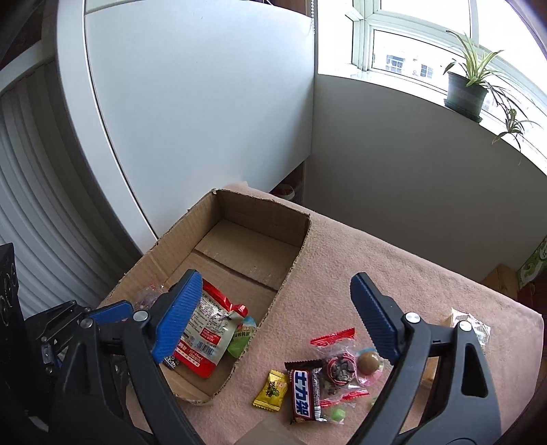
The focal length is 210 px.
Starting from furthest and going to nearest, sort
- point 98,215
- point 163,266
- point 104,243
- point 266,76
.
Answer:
point 266,76 > point 104,243 > point 98,215 > point 163,266

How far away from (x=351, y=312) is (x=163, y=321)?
0.755 ft

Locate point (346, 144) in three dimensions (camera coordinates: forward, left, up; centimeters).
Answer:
(66.1, -24.4, 24.6)

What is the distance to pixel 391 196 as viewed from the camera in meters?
0.667

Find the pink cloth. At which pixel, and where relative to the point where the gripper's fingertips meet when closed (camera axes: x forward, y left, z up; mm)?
[393, 260], offset (150, -180, -31)

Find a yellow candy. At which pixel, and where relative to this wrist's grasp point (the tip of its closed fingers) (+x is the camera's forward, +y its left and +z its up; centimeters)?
(272,389), offset (3.2, 0.4, -14.0)

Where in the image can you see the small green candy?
[337, 413]

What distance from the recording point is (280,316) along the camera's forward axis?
0.233 metres

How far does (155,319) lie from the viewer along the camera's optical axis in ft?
0.217

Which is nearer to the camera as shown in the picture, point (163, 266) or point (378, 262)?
point (163, 266)

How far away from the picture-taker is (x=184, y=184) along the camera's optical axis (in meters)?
0.341

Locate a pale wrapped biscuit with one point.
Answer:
(481, 330)

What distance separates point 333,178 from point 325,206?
0.148m

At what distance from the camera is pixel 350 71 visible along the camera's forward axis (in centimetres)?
89.3

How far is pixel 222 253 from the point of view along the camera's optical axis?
0.981 ft

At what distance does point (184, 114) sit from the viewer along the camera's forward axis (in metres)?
0.282

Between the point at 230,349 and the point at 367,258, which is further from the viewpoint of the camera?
the point at 367,258

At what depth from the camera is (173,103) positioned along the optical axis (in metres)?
0.257

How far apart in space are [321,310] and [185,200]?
0.948 feet

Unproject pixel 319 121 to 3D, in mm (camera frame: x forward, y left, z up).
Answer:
(662, -155, 327)

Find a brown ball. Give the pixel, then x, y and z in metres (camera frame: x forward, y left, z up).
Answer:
(368, 363), at (0.170, -0.101, -0.160)

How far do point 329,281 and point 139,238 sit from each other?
29.3 centimetres

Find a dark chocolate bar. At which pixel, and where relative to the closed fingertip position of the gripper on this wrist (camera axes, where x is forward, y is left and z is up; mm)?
(303,392), offset (21, -27, -136)
